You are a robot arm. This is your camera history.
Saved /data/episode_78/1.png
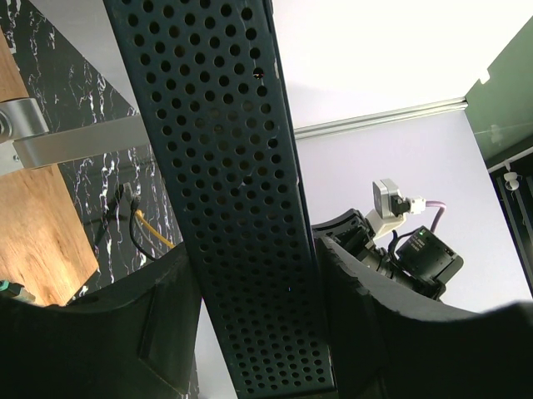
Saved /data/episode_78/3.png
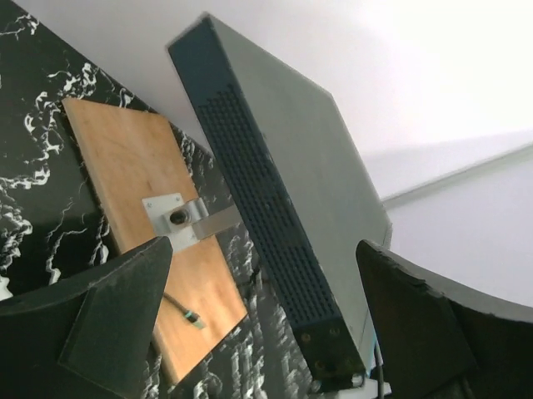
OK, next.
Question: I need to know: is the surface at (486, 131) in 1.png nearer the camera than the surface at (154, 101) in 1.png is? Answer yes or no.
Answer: No

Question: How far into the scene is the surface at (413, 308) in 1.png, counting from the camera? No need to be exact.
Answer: Maybe 7cm.

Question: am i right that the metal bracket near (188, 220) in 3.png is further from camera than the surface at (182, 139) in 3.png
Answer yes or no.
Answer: No

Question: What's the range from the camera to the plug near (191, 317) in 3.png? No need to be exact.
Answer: Approximately 50cm.

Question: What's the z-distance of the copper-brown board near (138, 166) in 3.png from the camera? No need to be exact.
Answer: Looks like 54cm.

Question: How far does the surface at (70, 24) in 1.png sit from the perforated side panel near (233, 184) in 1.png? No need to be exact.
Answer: Just about 59cm.

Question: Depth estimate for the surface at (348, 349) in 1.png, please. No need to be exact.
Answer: It's 10cm away.

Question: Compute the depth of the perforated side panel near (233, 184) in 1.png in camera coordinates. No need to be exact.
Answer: 10cm or so.

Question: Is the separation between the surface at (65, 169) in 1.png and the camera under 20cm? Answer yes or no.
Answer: No

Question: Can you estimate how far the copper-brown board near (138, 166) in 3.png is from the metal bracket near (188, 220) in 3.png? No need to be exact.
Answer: I get 13cm.

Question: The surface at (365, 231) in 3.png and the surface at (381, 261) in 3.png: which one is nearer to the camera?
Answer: Going with the surface at (381, 261) in 3.png.

